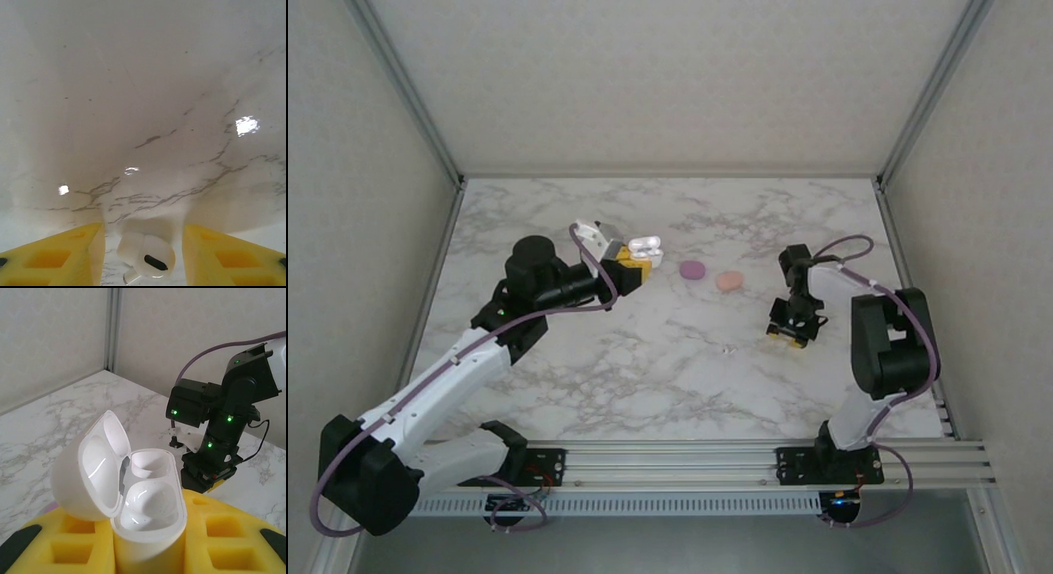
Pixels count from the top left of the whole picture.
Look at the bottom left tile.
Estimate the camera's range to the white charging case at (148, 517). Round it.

Roughly 7 centimeters.

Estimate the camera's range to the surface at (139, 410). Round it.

Roughly 68 centimeters.

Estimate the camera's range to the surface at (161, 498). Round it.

Roughly 7 centimeters.

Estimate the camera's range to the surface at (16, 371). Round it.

Roughly 59 centimeters.

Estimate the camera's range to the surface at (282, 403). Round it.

Roughly 66 centimeters.

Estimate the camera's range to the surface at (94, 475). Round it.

Roughly 7 centimeters.

